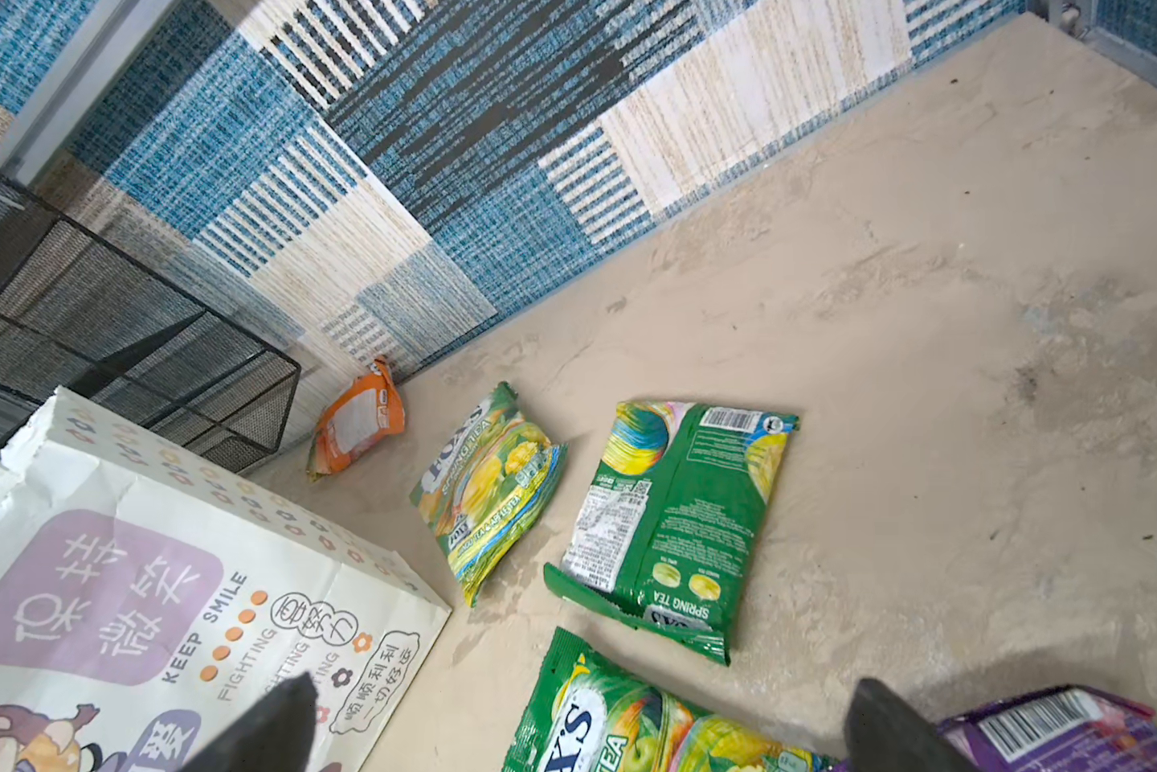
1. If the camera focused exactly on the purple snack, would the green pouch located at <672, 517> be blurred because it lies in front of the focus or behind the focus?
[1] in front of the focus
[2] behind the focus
2
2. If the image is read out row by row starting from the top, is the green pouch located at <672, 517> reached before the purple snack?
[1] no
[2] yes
2
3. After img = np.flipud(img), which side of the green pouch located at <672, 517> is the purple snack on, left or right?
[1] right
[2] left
1
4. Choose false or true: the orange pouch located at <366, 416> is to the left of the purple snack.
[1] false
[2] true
2
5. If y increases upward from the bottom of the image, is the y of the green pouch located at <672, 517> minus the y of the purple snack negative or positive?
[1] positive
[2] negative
1
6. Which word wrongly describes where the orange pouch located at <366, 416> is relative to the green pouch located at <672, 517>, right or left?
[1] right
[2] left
1
